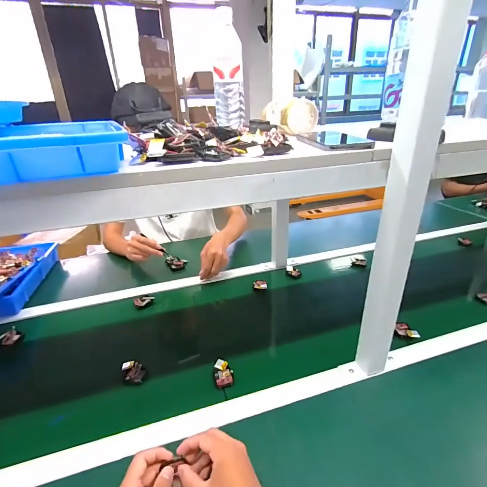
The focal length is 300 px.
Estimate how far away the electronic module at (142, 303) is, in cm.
81.2
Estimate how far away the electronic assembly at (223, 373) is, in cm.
58.8
